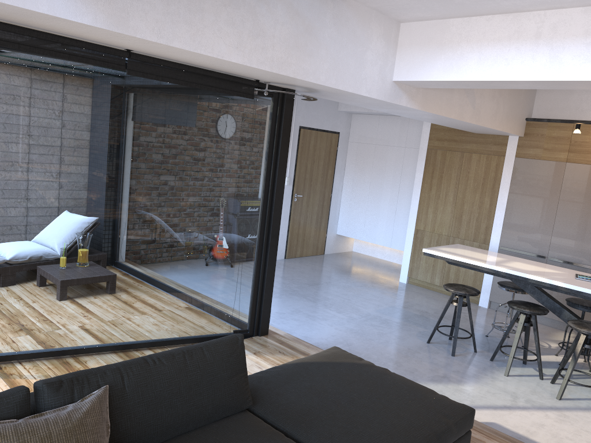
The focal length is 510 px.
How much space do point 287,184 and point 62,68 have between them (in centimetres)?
490

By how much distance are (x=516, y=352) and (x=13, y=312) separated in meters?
4.58

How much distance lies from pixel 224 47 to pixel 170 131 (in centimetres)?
97

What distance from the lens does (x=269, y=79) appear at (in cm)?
360

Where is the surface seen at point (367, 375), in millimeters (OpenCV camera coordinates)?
(411, 832, 2906)

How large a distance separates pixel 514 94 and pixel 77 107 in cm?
478

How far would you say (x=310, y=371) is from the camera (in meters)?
2.89

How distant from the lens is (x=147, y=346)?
3878 mm

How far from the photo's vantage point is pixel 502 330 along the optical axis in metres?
5.46

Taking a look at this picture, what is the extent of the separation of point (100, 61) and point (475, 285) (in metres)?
5.57

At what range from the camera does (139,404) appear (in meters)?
2.01

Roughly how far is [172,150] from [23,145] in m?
0.95

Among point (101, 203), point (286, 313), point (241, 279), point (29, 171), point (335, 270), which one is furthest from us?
point (335, 270)

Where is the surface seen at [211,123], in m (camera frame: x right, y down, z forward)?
(-0.62, -0.79, 3.80)

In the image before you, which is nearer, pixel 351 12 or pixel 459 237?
pixel 351 12

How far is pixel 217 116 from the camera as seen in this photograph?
150 inches

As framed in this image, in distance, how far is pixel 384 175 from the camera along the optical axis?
8.41m

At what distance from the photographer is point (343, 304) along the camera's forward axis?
6.18 metres

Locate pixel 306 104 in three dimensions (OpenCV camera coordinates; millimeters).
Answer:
(175, -1947, 7951)

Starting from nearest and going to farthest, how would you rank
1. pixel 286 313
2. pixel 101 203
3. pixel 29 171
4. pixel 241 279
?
pixel 29 171 < pixel 101 203 < pixel 241 279 < pixel 286 313

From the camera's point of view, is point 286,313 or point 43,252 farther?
point 286,313

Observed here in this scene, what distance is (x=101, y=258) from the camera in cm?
360

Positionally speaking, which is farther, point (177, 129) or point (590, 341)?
point (590, 341)
